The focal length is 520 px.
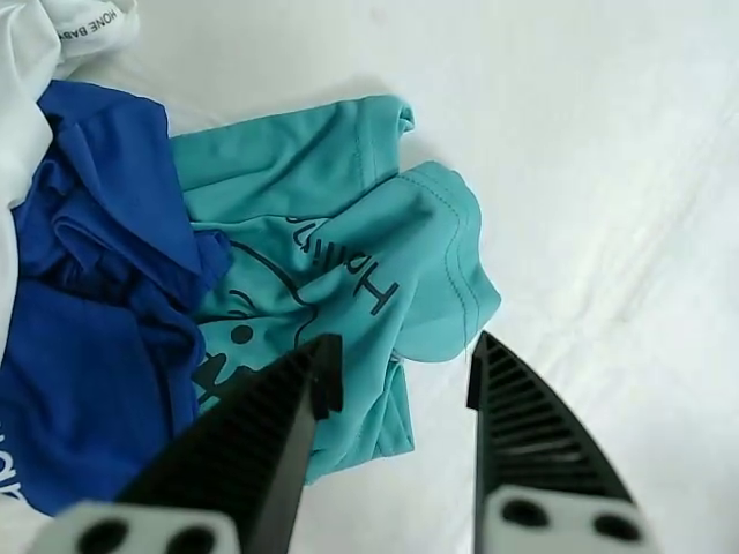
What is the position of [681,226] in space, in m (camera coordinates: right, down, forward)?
(0.151, -0.025, 0.255)

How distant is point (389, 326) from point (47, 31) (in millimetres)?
177

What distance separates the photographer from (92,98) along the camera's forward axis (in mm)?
236

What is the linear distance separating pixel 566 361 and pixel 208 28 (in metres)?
0.25

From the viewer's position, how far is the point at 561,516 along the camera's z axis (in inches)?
2.91

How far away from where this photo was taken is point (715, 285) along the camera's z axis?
10.02 inches

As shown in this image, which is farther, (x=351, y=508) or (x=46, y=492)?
(x=351, y=508)

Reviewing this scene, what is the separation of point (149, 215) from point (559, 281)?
0.639ft

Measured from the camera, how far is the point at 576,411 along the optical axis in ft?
0.85

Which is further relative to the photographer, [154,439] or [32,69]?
[154,439]

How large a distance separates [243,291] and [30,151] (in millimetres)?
104

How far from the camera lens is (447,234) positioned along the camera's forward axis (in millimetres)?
223

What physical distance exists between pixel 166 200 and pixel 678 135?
24.5 cm

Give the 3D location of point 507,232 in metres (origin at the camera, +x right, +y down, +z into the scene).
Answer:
(0.068, -0.022, 0.259)

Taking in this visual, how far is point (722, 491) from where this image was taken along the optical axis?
25.7 centimetres

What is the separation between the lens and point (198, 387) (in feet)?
0.83

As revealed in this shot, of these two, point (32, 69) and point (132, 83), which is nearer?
point (32, 69)

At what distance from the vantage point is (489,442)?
9.2cm

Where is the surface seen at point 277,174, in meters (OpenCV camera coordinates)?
(-0.046, -0.051, 0.258)

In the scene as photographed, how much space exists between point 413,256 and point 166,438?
141 millimetres

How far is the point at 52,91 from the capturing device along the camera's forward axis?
0.23 m
